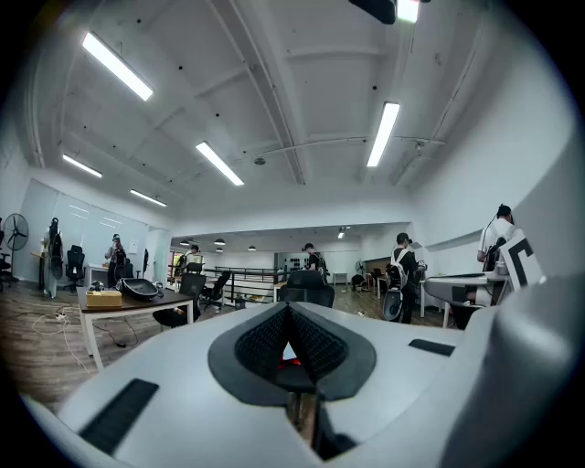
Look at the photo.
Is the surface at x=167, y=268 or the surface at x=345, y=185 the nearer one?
surface at x=345, y=185
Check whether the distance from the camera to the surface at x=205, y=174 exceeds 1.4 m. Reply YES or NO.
YES
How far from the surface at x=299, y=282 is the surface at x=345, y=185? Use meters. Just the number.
3.16
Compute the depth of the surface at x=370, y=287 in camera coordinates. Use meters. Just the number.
5.58
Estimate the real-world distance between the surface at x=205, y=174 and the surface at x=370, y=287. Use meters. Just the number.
7.69
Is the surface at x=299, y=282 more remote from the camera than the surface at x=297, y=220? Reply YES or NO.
NO
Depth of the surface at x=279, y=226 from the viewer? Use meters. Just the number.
3.63
